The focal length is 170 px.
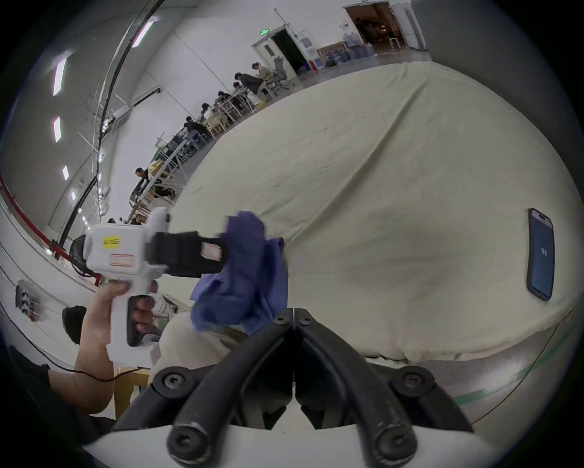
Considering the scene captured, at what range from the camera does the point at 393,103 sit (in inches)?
16.14

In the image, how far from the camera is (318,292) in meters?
0.27

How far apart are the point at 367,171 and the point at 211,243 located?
0.33m

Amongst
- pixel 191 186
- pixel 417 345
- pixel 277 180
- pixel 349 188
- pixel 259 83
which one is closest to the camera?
pixel 417 345

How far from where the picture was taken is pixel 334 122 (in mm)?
507

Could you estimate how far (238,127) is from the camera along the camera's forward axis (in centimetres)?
129.2

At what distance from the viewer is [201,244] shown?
225 mm

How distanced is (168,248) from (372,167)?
1.308 feet

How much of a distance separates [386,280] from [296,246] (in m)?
0.18

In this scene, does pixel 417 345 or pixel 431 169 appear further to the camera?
pixel 431 169

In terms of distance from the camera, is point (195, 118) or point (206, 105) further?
point (195, 118)

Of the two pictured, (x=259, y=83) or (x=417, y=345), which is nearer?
(x=417, y=345)

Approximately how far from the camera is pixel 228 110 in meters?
4.38

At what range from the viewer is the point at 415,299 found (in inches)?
7.32

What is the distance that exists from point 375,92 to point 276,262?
76.9 centimetres

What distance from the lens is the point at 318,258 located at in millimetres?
301

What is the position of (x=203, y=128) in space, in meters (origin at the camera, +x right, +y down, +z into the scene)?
(-3.018, -3.593, 4.656)

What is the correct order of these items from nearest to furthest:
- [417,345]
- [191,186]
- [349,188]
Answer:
[417,345] < [349,188] < [191,186]

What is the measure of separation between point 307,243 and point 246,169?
473mm

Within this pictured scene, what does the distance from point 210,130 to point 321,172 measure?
586.4 cm

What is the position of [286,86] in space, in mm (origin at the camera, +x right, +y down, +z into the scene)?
(-172, -4517, 4050)

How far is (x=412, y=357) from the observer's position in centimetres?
15.0

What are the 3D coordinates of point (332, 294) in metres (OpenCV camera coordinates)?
(0.064, 0.094, 0.256)
